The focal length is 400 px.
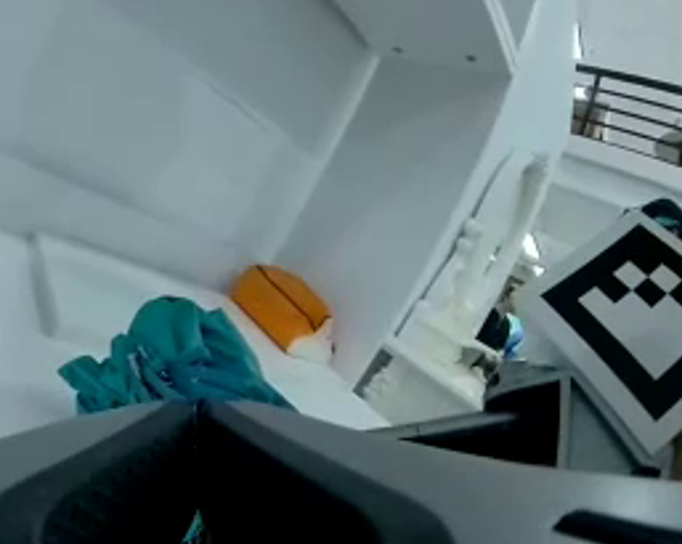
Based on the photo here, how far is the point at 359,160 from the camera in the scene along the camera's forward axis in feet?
2.25

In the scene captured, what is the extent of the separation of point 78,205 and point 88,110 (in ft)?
0.39

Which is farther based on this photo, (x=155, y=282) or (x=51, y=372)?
(x=155, y=282)

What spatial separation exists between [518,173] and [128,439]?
1702 millimetres

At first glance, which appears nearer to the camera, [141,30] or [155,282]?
[141,30]

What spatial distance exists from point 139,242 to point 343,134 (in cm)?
41.3

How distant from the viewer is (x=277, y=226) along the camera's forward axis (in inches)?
27.58

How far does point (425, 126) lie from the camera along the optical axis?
636 mm

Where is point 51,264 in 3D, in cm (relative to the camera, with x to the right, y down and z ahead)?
(-27.8, 0.0, 32.4)

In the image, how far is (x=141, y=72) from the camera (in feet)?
1.31

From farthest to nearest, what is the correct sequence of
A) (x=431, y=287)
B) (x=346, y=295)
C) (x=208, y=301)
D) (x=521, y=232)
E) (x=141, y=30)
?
(x=521, y=232), (x=431, y=287), (x=346, y=295), (x=208, y=301), (x=141, y=30)

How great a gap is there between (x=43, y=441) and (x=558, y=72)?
204.6cm

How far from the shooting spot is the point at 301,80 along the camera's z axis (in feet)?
1.95

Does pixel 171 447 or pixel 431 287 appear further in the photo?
pixel 431 287

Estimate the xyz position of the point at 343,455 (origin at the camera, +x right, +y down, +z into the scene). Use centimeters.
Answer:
(0.2, 3.8, 8.4)

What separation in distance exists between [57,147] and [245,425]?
0.43 m

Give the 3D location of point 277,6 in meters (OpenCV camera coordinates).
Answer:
(-0.069, -0.380, 0.502)

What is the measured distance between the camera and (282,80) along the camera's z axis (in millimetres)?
568

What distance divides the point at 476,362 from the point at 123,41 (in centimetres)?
166.8

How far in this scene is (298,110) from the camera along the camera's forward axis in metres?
0.62

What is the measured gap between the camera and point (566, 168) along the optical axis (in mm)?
3974

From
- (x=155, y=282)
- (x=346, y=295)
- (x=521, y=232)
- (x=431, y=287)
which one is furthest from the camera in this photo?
(x=521, y=232)

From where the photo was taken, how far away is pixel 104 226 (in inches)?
17.16
